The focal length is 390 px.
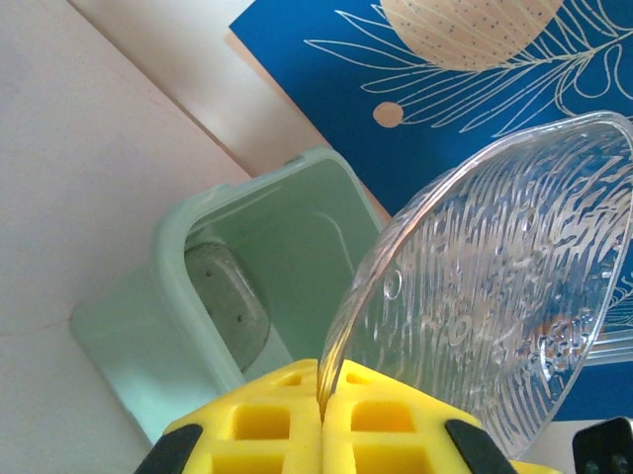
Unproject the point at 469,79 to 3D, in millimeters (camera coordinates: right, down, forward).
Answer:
(167, -172, 424)

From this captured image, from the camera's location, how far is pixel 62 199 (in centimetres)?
35.3

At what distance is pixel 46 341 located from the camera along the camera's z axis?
309mm

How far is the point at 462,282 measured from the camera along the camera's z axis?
136mm

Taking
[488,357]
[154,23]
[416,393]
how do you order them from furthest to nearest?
1. [154,23]
2. [488,357]
3. [416,393]

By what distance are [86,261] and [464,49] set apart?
0.427m

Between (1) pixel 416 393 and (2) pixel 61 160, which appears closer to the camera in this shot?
(1) pixel 416 393

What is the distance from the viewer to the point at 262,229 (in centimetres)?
45.4

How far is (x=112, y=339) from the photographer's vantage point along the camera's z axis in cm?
29.5

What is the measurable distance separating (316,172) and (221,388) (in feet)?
0.743

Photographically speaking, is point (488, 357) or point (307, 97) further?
point (307, 97)

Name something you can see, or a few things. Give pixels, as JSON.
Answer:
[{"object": "clear plate", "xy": [495, 286]}]

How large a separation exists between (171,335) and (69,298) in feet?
0.507

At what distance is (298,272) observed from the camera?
46.6 cm

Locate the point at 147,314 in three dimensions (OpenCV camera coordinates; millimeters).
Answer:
(-108, 50, 247)

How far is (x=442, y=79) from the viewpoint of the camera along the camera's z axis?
42.9cm

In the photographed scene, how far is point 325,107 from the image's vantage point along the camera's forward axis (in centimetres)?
47.8

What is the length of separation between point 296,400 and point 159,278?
0.498 ft
